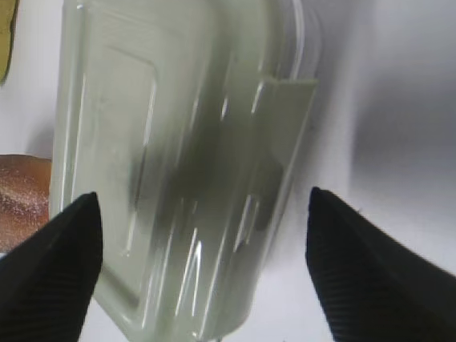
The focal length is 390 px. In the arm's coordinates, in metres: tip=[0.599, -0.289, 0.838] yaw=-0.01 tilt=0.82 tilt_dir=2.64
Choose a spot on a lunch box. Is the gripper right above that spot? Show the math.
Lunch box: at (172, 142)
Where the gripper would land: (203, 217)
Offset right in the image: about -0.002 m
Offset up in the image: about 0.024 m
Image right, in the arm's axes = (cos(yaw), sin(yaw)) = (cos(-0.01), sin(-0.01)) = (1.000, -0.010)
Image up, in the arm's axes = (-sin(yaw), cos(yaw)) = (0.010, 1.000)
Move = offset right * image right + offset up * image up = -0.002 * (1.000, -0.010) + 0.024 * (0.010, 1.000) = (-0.002, 0.024) m
New position = tip + move = (0.599, -0.289) + (-0.002, 0.024) = (0.597, -0.265) m
Distance to move = sqrt((-0.002)^2 + 0.024^2) = 0.024 m
Lined up (within 0.02 m)? 0.024 >= 0.02, so no
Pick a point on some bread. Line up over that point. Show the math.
Bread: at (4, 197)
Where the gripper would land: (203, 217)
Offset right in the image: about -0.169 m
Offset up in the image: about -0.021 m (measured in the arm's xy plane; from this camera angle, the point appears above the landing spot)
Image right, in the arm's axes = (cos(yaw), sin(yaw)) = (cos(-0.01), sin(-0.01)) = (1.000, -0.010)
Image up, in the arm's axes = (-sin(yaw), cos(yaw)) = (0.010, 1.000)
Move = offset right * image right + offset up * image up = -0.169 * (1.000, -0.010) + (-0.021) * (0.010, 1.000) = (-0.169, -0.019) m
New position = tip + move = (0.599, -0.289) + (-0.169, -0.019) = (0.430, -0.308) m
Distance to move = sqrt((-0.169)^2 + (-0.019)^2) = 0.170 m
Lined up to begin with (within 0.02 m)? 0.170 >= 0.02, so no
